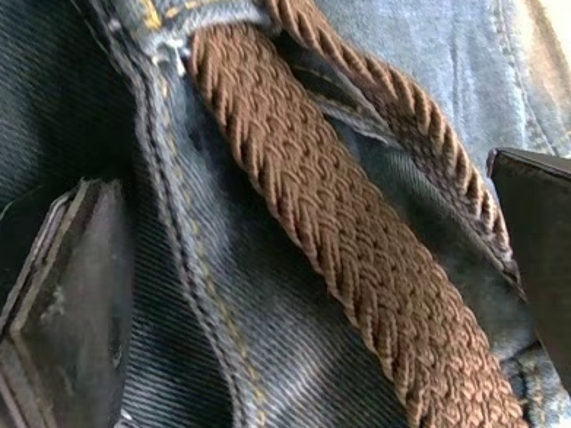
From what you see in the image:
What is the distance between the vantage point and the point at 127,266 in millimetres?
84

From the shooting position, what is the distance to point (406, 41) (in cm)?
16.4

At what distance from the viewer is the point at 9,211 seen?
7.3 cm

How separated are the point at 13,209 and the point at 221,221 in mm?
29

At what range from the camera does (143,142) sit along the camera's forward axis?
8.2cm

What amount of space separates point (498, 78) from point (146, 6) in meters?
0.15

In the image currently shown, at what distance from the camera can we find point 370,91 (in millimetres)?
105

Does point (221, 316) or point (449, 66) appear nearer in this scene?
point (221, 316)

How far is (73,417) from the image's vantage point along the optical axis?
0.07 metres

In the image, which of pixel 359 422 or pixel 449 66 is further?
pixel 449 66

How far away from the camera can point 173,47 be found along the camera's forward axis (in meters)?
0.08

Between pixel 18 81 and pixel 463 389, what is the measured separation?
0.279ft

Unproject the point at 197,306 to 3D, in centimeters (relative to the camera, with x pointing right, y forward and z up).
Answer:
(-1.3, 8.7, -1.4)

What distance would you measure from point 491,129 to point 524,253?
0.336 feet

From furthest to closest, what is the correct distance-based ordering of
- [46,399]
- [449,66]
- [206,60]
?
[449,66]
[206,60]
[46,399]

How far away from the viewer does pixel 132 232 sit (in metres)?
0.09

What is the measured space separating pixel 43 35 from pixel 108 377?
0.170ft

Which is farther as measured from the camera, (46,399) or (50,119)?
(50,119)

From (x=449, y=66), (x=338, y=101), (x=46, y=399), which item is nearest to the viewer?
(x=46, y=399)

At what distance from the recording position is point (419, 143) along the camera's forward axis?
11.0cm

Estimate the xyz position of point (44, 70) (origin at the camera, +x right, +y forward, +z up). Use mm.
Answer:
(-37, 85, 22)

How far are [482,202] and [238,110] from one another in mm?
56

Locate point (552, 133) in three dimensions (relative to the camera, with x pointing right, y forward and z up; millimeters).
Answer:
(98, 216, 30)
